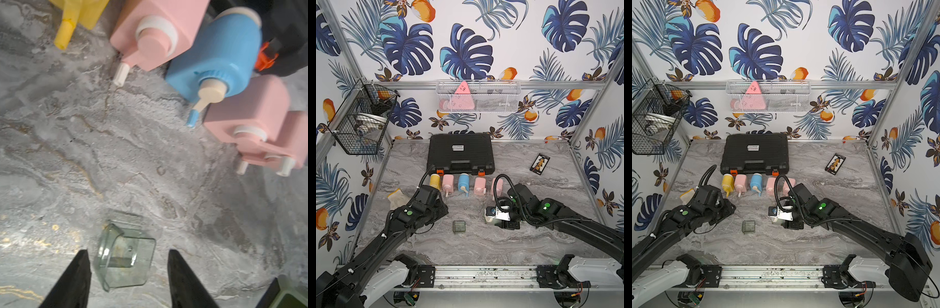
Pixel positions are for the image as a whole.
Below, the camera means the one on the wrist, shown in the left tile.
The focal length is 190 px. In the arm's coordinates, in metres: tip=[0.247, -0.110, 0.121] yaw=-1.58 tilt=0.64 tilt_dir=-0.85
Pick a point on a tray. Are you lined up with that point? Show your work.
Tray: at (123, 262)
Where the gripper would land if lowered straight down: (77, 202)
Error right in the picture ≈ 0.054 m
Error up in the picture ≈ -0.077 m
Picture right, in the arm's axes = (cos(yaw), sin(yaw)) = (cos(-1.58), sin(-1.58)) = (-0.009, -1.000)
Picture up, in the arm's axes = (-sin(yaw), cos(yaw)) = (1.000, -0.009)
Move = error right × picture right + error up × picture up = 0.054 × (-0.009, -1.000) + (-0.077) × (1.000, -0.009) = (-0.077, -0.053) m
New position = tip + move = (0.247, -0.110) + (-0.077, -0.053) = (0.170, -0.163) m
Distance to move = √((-0.077)² + (-0.053)²) = 0.093 m
Lined up (within 0.02 m)? 0.093 ≥ 0.02, so no
